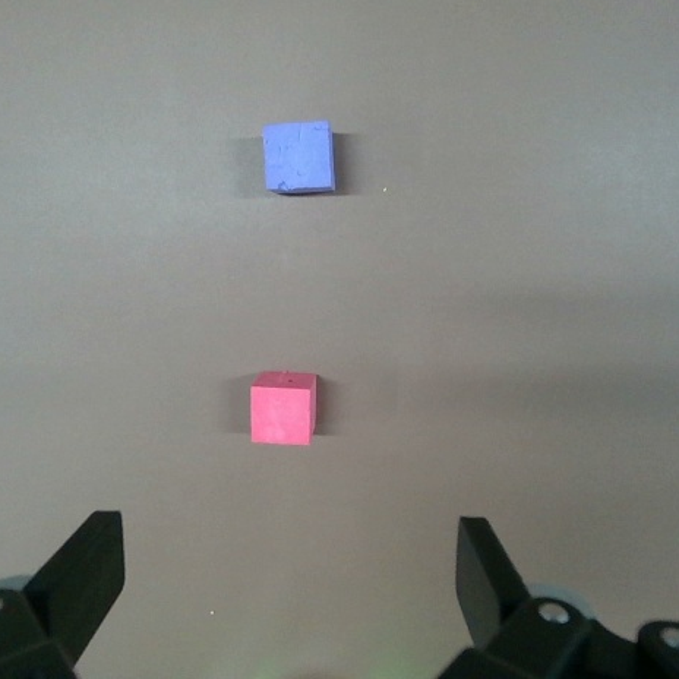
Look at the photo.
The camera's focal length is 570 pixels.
The gripper's remaining advance to be level with the block @ (297, 148) is 374 mm.
In the tool frame, the up-or-down offset from the tool line to the block @ (297, 148) is 200 mm up.
